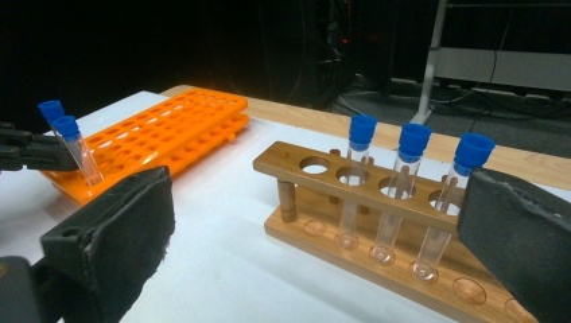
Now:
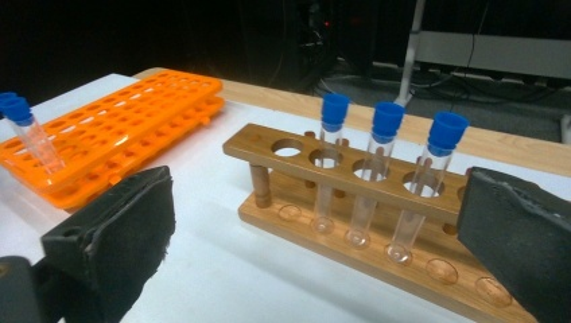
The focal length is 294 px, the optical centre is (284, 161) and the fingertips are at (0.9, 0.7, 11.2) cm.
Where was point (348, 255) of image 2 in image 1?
[373, 271]
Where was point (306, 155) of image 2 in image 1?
[333, 172]
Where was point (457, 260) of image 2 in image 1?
[484, 280]
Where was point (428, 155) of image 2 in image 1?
[454, 174]
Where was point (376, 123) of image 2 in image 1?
[403, 143]
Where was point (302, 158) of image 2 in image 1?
[329, 175]
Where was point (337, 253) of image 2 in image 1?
[362, 269]
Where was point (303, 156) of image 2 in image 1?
[330, 174]
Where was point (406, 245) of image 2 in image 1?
[431, 263]
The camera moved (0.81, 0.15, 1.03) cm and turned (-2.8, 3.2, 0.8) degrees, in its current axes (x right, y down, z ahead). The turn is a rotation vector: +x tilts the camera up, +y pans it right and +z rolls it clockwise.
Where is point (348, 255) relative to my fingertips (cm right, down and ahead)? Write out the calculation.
Same point in image 1: (373, 271)
Lens distortion: small
Corrected for the turn = (373, 271) rotated by (2.8, -3.2, -0.8) degrees = (355, 252)
Disparity in x = 355 - 348 = 7 px, too small to triangulate
Depth by eye ≈ 21.7 cm
Right of the camera = (x - centre x) · depth / focal length = (348 - 284) · 21.7 / 294 = 4.7 cm
Down from the camera = (y - centre y) · depth / focal length = (255 - 161) · 21.7 / 294 = 6.9 cm
Offset = (right, down, depth) - fingertips = (4.7, 6.9, 21.7) - (0.9, 0.7, 11.2) = (3.8, 6.2, 10.5) cm
Is that point where the fingertips would close? no
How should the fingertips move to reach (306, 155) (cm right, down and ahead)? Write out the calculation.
Same point in image 1: (333, 172)
Lens distortion: small
Corrected for the turn = (333, 172) rotated by (2.8, -3.2, -0.8) degrees = (316, 157)
Disparity in x = 316 - 306 = 10 px
Pixels from centre = 316 - 284 = 32 px
Depth = (focal length · move right - pixels from centre · move ahead) / disparity = (294 · 0.81 - 32 · 1.03) / 10 = (238.14 - 32.96) / 10 = 205.18 / 10 = 20.5 cm
Right of the camera = (x - centre x) · depth / focal length = (306 - 284) · 20.5 / 294 = 1.5 cm
Down from the camera = (y - centre y) · depth / focal length = (155 - 161) · 20.5 / 294 = -0.4 cm
Offset = (right, down, depth) - fingertips = (1.5, -0.4, 20.5) - (0.9, 0.7, 11.2) = (0.6, -1.1, 9.3) cm
Is that point where the fingertips would close? no
